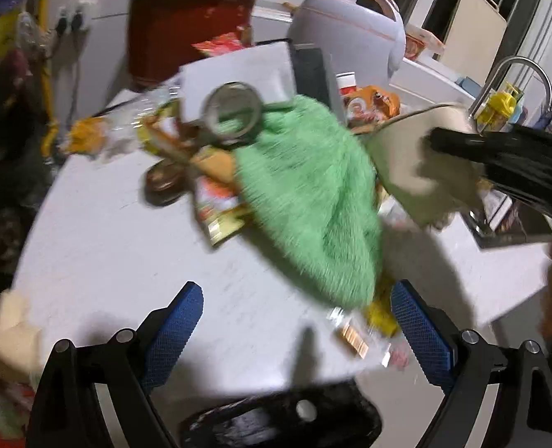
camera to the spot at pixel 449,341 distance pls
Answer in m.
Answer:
0.063 metres
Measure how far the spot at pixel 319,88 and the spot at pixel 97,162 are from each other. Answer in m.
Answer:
0.241 metres
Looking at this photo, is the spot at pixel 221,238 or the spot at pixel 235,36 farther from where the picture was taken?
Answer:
the spot at pixel 235,36
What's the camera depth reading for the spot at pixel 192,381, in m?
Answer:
0.126 metres
